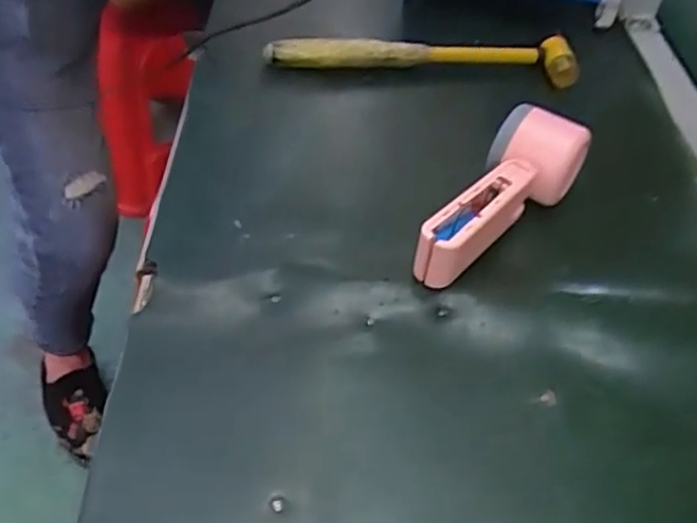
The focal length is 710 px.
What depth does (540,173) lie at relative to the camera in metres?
0.47

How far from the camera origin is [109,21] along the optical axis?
1.20 m

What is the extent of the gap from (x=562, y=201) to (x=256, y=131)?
265 mm

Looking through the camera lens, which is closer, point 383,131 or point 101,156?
point 383,131

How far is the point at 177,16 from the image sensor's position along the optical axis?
1.14 meters

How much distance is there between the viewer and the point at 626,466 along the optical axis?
37.8cm

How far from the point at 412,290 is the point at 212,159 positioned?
25.8 centimetres

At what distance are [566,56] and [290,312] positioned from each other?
33.9 cm

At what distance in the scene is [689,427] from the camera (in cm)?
39.6

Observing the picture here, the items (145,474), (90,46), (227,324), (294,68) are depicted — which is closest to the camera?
(145,474)

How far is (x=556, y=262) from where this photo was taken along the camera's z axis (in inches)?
18.37

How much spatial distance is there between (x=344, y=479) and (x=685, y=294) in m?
0.26

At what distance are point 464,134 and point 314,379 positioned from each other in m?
0.33

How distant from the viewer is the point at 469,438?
38.1 cm

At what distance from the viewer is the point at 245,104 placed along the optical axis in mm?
590

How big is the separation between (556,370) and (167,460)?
0.734 ft

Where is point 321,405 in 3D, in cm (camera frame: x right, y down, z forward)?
(-1.5, 7.8, 38.3)

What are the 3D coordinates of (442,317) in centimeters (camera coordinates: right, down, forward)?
(5.7, 3.4, 42.9)

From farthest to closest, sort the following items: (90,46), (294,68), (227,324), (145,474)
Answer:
(90,46), (294,68), (227,324), (145,474)

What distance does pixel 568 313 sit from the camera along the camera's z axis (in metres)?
0.44

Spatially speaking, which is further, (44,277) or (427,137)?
(44,277)

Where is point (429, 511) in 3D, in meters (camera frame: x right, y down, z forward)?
(0.041, 0.125, 0.353)

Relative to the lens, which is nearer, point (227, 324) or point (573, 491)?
point (573, 491)
